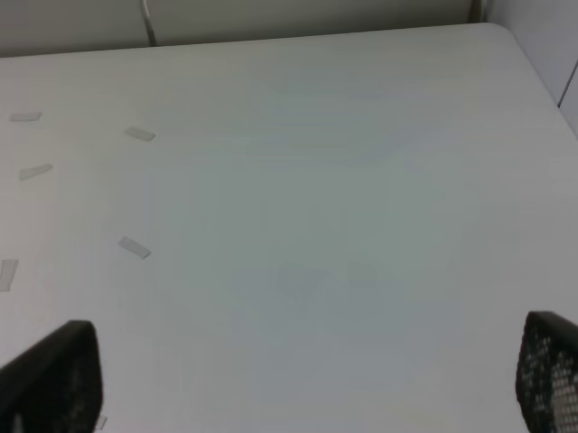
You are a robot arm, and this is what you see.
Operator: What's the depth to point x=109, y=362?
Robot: In camera coordinates, point x=109, y=362 has a depth of 36.4cm.
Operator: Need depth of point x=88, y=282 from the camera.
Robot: The scene depth at point x=88, y=282 is 41.0cm.
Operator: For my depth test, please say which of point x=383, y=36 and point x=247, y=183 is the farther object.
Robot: From the camera's viewpoint, the farther of point x=383, y=36 and point x=247, y=183 is point x=383, y=36.
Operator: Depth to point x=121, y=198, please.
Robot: Along the camera's viewing axis, point x=121, y=198 is 46.6cm out.
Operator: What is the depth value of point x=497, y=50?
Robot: By my estimate, point x=497, y=50 is 59.2cm from the camera.
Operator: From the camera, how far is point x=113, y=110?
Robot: The distance between the camera and point x=113, y=110 comes out to 55.3cm.
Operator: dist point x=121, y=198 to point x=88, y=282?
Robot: The actual distance between point x=121, y=198 and point x=88, y=282 is close to 8.6cm.
